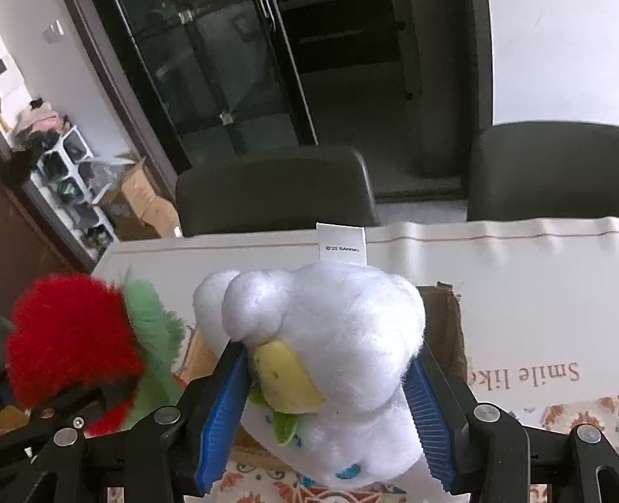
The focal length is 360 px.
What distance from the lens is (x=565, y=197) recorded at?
19.36 inches

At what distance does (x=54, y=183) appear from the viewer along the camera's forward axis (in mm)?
1543

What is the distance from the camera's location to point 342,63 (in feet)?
9.273

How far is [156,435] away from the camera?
0.069m

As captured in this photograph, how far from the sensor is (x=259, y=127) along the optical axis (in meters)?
1.538

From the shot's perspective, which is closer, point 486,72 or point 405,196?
point 486,72

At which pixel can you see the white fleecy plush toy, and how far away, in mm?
(337,352), 94 mm

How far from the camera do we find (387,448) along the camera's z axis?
10.7 cm

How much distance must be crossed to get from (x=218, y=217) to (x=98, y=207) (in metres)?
1.387

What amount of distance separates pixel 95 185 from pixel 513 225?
69.66 inches

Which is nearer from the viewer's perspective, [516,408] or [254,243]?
[516,408]

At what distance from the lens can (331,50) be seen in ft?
9.047

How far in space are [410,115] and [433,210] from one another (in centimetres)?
45.1

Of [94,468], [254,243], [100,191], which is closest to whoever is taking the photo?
[94,468]

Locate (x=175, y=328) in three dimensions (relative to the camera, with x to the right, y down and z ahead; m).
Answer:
(-0.057, 0.032, 0.144)

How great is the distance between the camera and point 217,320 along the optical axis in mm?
112

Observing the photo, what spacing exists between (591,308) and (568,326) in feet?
0.163

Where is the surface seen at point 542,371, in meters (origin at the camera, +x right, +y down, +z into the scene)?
(0.270, 0.141, 0.341)

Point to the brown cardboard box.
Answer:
(445, 323)
